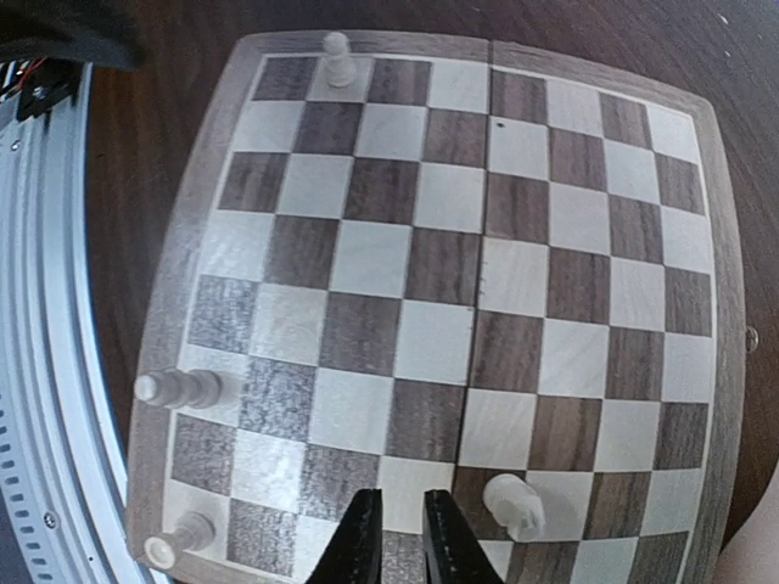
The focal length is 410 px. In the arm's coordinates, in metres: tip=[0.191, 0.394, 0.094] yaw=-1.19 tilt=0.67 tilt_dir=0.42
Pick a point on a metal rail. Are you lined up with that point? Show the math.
Metal rail: pixel (49, 365)
Where the gripper would land if lowered straight down: (406, 470)
Error right in the image: about -0.214 m
Error up in the image: about 0.034 m
Image right, in the arm's axes = (cos(yaw), sin(yaw)) = (cos(-1.19), sin(-1.19)) = (0.372, -0.928)
Image up, in the arm's axes = (-sin(yaw), cos(yaw)) = (0.928, 0.372)
Move = error right * image right + error up * image up = -0.214 * (0.372, -0.928) + 0.034 * (0.928, 0.372) = (-0.048, 0.211) m
Target = tip + move = (0.191, 0.394) + (-0.048, 0.211) = (0.143, 0.605) m
Length of the move = sqrt((-0.048)^2 + 0.211^2) = 0.216 m
Lined up (within 0.02 m)? 0.216 >= 0.02, so no
